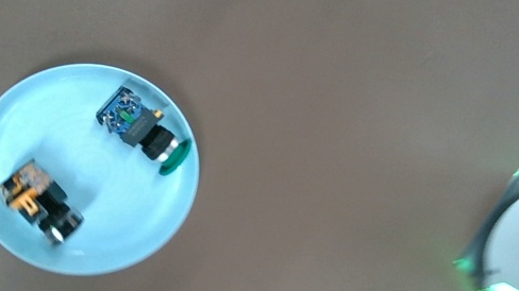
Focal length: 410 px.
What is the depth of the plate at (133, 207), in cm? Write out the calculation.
Physical span ≈ 18.3 cm
Edge pixels: (83, 64), (83, 274)
Span in pixels = 274 - 64 = 210 px
Depth = focal length * physical span / span in pixels = 410 * 18.3 / 210 = 35.7 cm
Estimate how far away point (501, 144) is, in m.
0.477
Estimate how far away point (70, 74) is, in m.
0.328
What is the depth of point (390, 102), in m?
0.423
